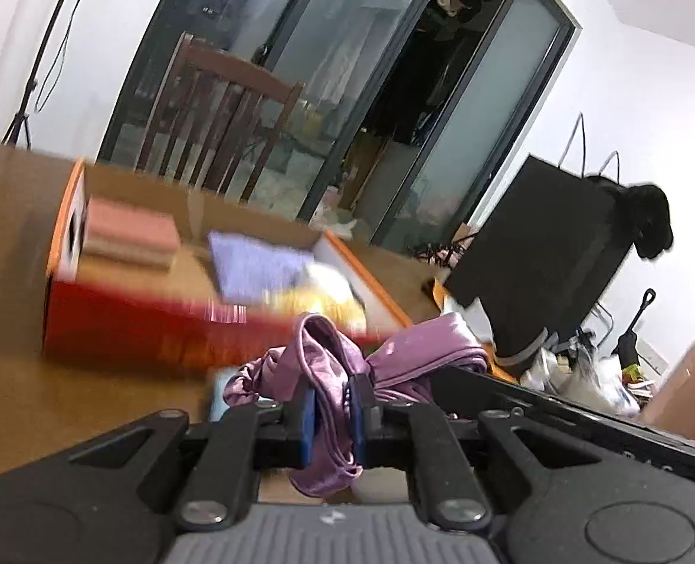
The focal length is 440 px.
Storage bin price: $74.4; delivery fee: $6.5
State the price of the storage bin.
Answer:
$74.4
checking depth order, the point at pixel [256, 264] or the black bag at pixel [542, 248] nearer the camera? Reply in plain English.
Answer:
Comparing the point at pixel [256, 264] with the black bag at pixel [542, 248], the nearer to the camera is the point at pixel [256, 264].
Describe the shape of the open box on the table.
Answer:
Rectangular
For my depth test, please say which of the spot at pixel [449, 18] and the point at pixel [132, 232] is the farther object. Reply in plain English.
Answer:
Out of the spot at pixel [449, 18] and the point at pixel [132, 232], the one further from the camera is the spot at pixel [449, 18].
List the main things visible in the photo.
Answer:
Open box, wooden chair, black bag, shiny cloth, table, sliding glass doors
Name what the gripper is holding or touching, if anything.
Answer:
A shiny purple-pink cloth
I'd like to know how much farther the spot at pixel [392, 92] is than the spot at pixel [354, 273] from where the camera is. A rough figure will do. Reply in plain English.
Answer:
The distance from the camera to the spot at pixel [392, 92] exceeds that to the spot at pixel [354, 273] by 243 centimeters.
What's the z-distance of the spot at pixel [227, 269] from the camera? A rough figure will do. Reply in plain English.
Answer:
The distance from the camera to the spot at pixel [227, 269] is 47 centimeters.
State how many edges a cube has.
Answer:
A cube has 12 edges.
